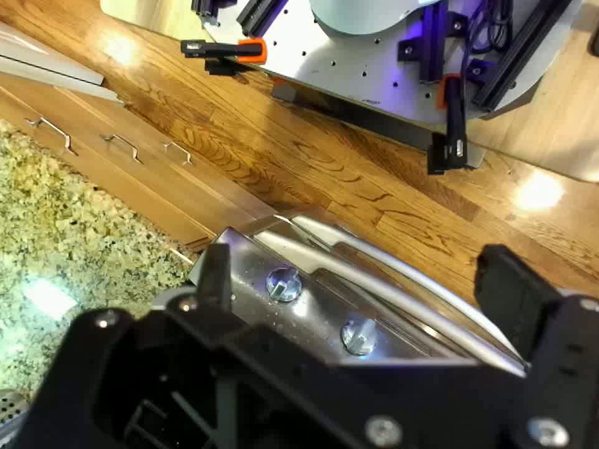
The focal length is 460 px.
### What's the depth to the surface at (544, 34)?
51.0 centimetres.

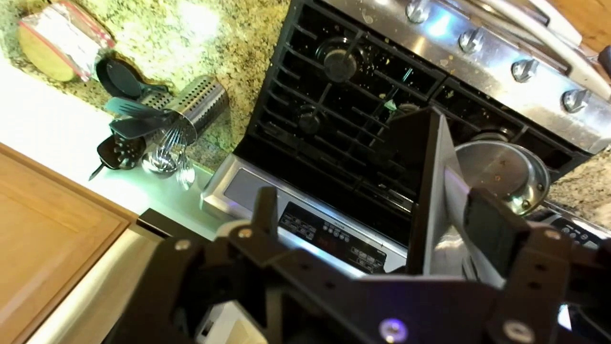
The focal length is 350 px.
### What's the depth to the surface at (542, 37)?
74.2 centimetres.

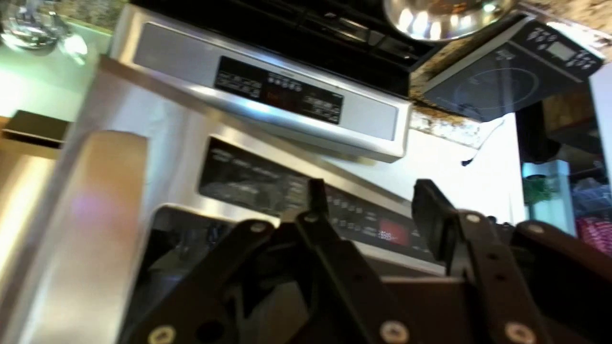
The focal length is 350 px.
### What's the depth to the surface at (519, 204)?
130.5 centimetres.

